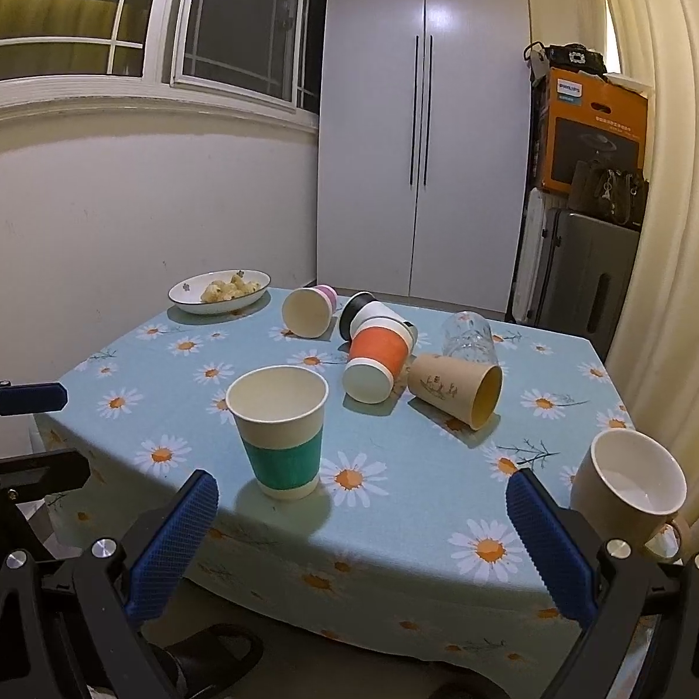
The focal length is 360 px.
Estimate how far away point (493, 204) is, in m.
1.45
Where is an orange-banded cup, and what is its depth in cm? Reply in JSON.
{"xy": [381, 347], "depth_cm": 39.4}
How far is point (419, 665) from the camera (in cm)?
46.1
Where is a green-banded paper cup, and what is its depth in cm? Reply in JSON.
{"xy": [277, 405], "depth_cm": 28.3}
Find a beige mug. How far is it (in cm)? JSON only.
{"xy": [628, 484], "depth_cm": 24.6}
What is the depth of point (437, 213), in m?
1.55
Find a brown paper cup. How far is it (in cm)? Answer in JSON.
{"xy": [463, 389], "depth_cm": 34.0}
